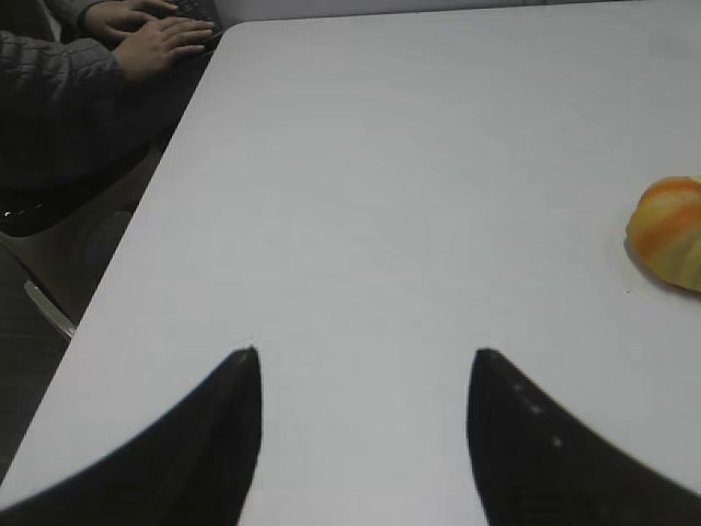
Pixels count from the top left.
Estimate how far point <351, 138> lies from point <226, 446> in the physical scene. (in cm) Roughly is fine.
About 44 centimeters

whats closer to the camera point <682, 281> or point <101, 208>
Point <682, 281>

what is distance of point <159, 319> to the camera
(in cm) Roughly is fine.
About 41 centimeters

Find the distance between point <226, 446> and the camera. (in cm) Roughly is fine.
About 9 centimeters

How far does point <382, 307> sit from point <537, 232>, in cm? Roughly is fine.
About 14 centimeters

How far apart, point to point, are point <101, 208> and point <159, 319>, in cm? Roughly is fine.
About 52 centimeters

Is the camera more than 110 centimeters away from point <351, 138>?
No

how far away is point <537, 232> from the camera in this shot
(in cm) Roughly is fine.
About 42 centimeters

